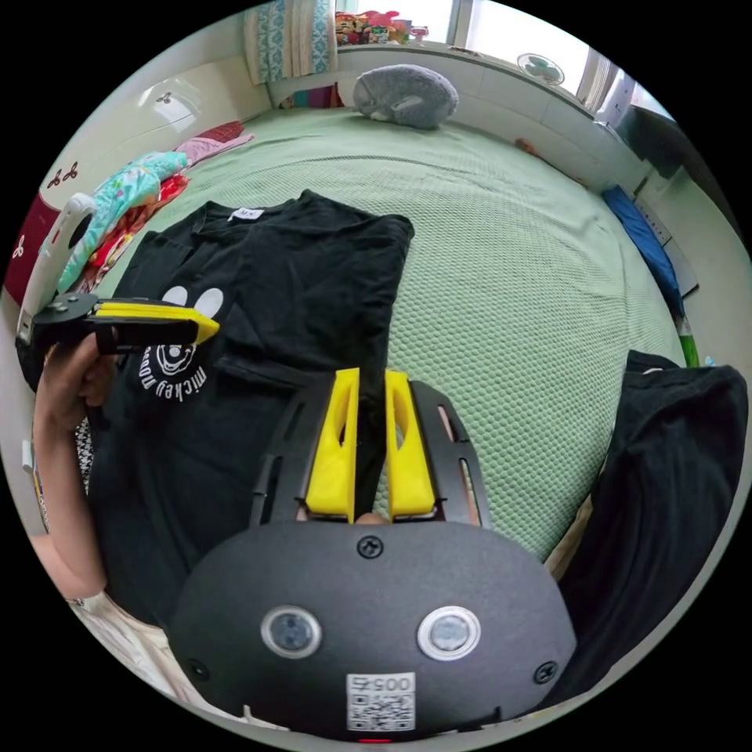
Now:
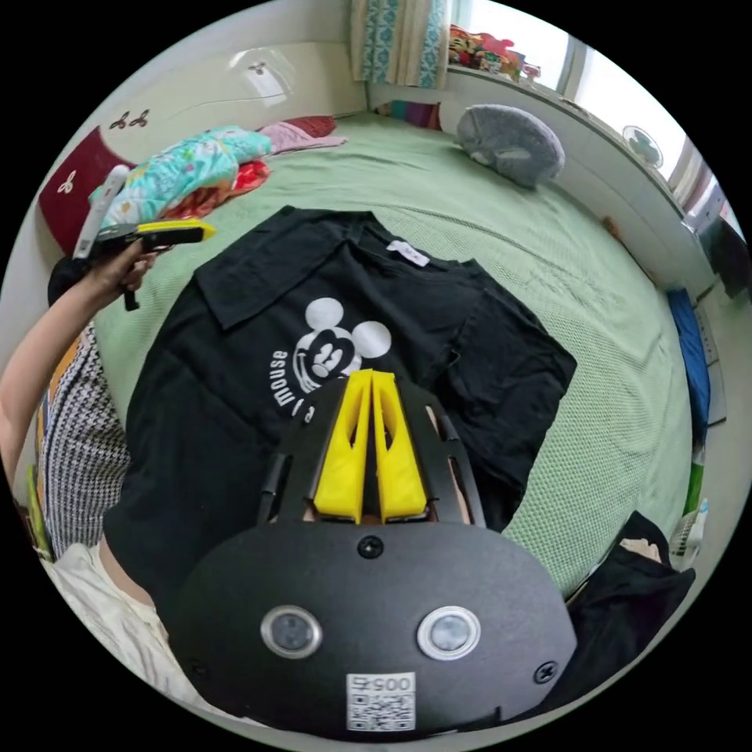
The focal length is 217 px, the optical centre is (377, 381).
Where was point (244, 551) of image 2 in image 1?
on the gripper
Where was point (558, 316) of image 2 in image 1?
[460, 194]
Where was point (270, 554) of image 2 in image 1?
on the gripper
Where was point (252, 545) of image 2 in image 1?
on the gripper
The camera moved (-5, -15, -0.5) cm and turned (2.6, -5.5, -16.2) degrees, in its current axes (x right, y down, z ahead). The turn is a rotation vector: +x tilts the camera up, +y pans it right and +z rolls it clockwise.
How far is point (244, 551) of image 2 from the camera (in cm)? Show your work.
In image 1: it moves with the camera, so can't triangulate
Depth by eye: about 4.0 cm
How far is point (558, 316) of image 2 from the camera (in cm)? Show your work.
In image 1: (460, 194)
Lens distortion: too large to triangulate
Depth by eye: about 28.7 cm
